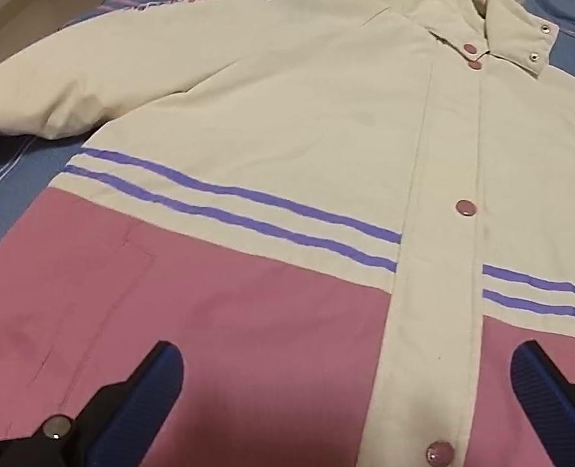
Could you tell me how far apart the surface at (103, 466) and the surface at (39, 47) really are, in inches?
13.9 in
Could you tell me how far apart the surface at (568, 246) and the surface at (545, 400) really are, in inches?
8.3 in
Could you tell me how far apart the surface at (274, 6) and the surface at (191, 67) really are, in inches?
4.9 in
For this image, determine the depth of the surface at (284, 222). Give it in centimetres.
23.7 cm
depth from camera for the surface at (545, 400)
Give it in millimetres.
80 mm
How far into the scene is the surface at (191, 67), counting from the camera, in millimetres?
296 mm
